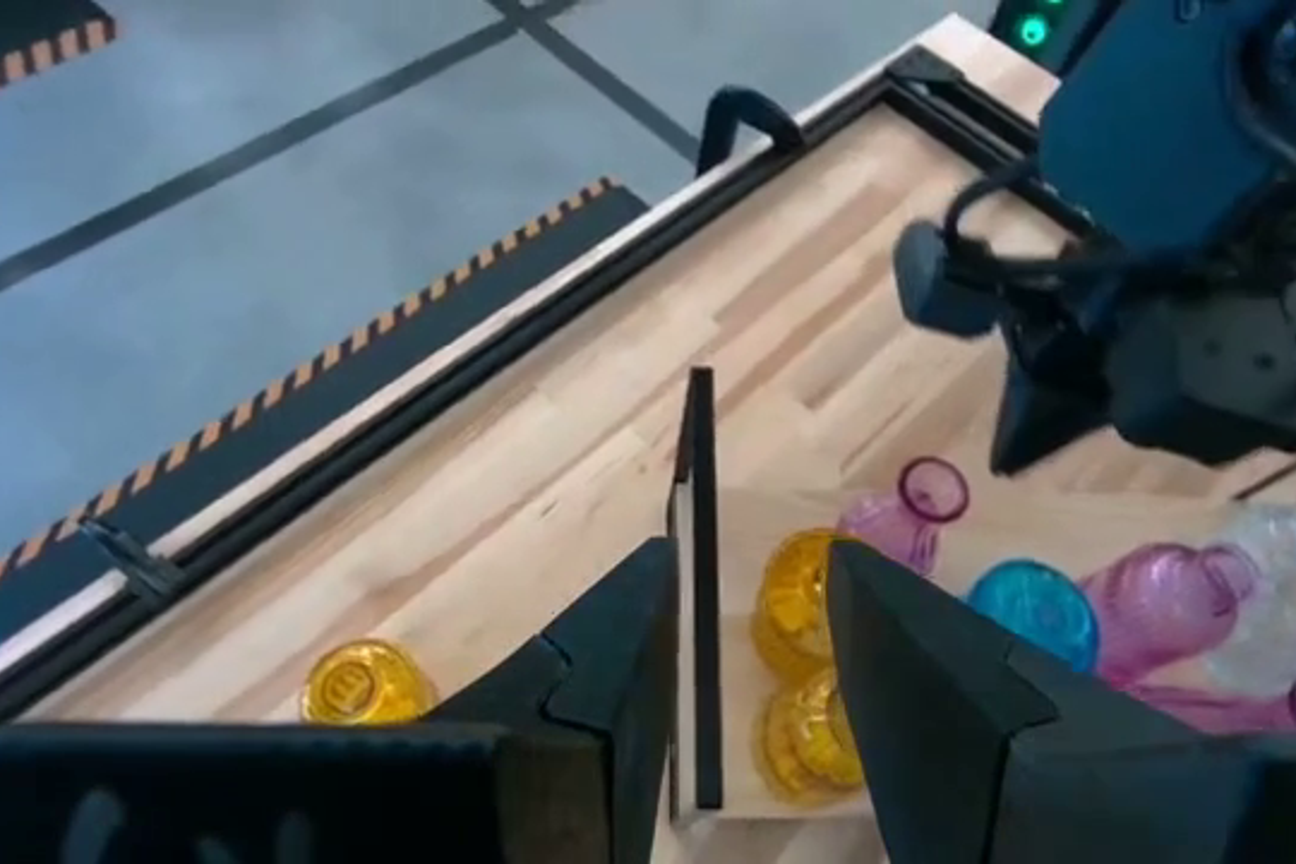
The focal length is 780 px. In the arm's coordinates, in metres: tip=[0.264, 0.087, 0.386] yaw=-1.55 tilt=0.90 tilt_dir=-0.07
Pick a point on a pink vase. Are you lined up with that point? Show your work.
Pink vase: pixel (1165, 596)
Spot straight below the gripper: (641, 828)
Gap right in the image: about 0.271 m
Gap up in the image: about 0.101 m
Image right, in the arm's axes = (cos(yaw), sin(yaw)) = (cos(-1.55), sin(-1.55)) = (0.021, -1.000)
Image up, in the arm's axes = (-sin(yaw), cos(yaw)) = (1.000, 0.021)
Move = gap right * image right + gap up * image up = 0.271 * (0.021, -1.000) + 0.101 * (1.000, 0.021) = (0.107, -0.269) m
Goal = tip + move = (0.264, 0.087) + (0.107, -0.269) = (0.371, -0.182) m
Distance to move = sqrt(0.107^2 + (-0.269)^2) = 0.289 m
Lined up (within 0.02 m)? 0.289 >= 0.02, so no
